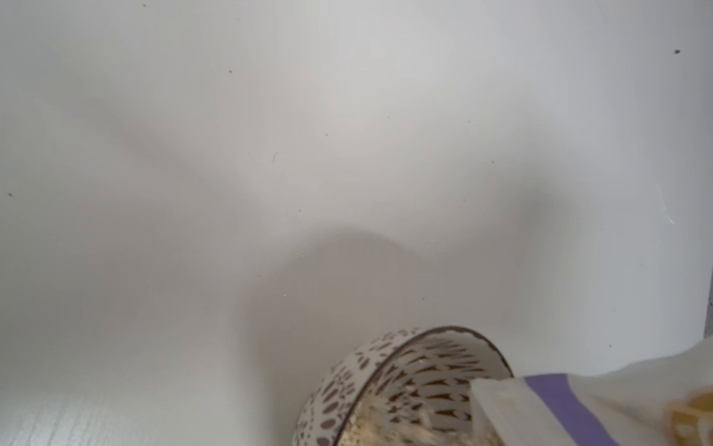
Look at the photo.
Looking at this photo, what's the depth of the breakfast bowl at [333, 420]? No need to be exact. Don't use digits.
Thirteen centimetres.
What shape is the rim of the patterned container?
Round
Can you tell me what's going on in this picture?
Pale flakes that look like oats are being poured from a white bag with a purple stripe into a brown-and-white patterned bowl on a white surface.
what is distance of the spot at [404, 153] to the camera
No need to be exact. Don't use digits.
Twenty-two centimetres.
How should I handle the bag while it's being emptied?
Hold it firmly and tilt it gradually so the contents don't spill.
